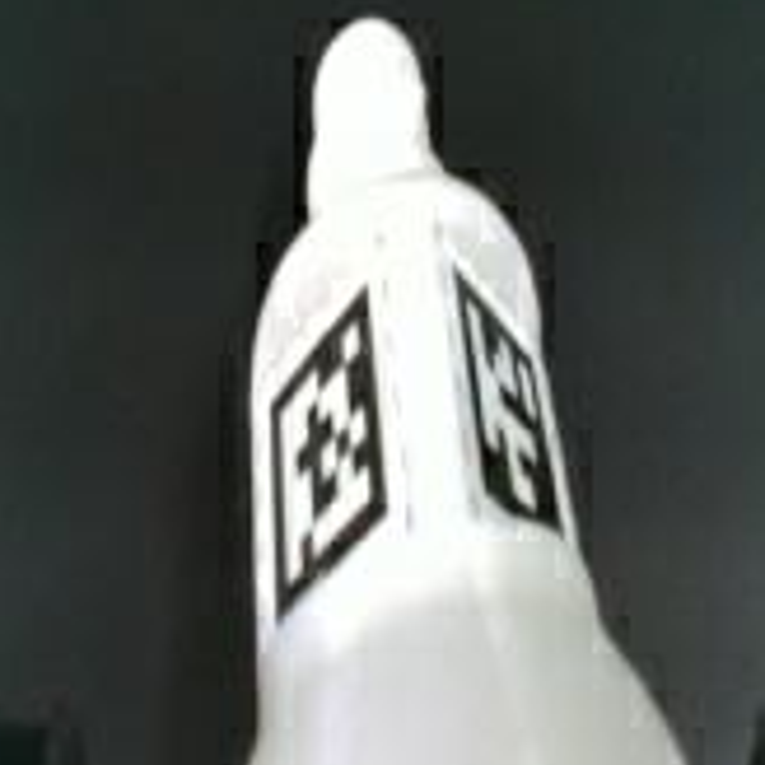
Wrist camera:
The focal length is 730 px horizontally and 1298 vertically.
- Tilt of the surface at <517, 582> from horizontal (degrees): 34°
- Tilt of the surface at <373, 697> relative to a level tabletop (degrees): 38°
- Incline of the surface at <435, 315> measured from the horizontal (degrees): 12°
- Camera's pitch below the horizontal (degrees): 63°
